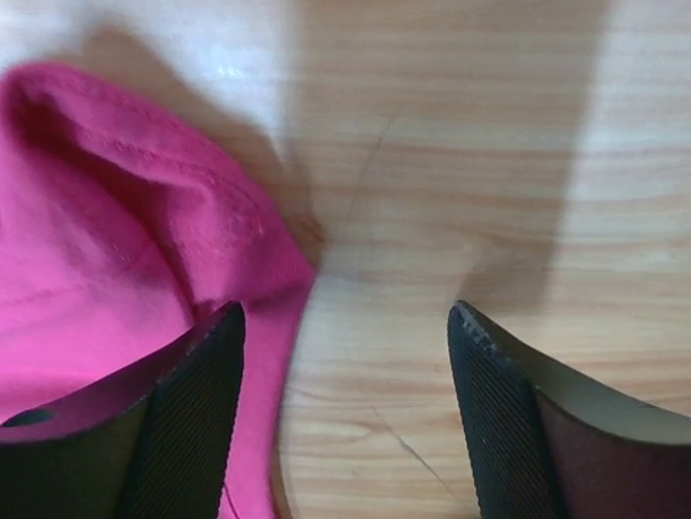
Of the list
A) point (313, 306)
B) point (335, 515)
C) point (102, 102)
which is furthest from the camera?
point (335, 515)

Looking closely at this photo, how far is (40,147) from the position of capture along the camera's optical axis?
4.33 inches

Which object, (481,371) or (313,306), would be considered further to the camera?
(313,306)

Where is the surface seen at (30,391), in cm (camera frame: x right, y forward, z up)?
(-9.8, 17.3, -4.1)

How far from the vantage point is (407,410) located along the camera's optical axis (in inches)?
6.95

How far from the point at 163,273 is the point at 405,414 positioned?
90mm

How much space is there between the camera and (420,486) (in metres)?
0.201

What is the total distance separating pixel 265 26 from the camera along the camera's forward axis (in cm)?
11.1

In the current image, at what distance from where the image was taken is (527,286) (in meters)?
0.143

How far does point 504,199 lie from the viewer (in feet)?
0.422

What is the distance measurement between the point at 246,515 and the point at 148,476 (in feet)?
0.493

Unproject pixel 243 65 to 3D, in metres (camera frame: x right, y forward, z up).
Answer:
(-0.022, 0.117, 0.041)

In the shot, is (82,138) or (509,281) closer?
(82,138)

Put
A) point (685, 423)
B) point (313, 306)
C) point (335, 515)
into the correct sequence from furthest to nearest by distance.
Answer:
1. point (335, 515)
2. point (313, 306)
3. point (685, 423)

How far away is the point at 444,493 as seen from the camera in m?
0.202

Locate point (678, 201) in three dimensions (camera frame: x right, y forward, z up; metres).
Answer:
(0.075, 0.124, 0.013)

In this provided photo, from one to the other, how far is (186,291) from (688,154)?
0.391ft

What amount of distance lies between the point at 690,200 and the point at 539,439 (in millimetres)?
77

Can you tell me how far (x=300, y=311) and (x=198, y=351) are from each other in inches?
1.96

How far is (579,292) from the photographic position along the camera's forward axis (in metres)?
0.142

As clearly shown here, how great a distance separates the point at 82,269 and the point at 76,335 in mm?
33

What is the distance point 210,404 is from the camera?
0.114 metres

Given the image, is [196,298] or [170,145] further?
[196,298]
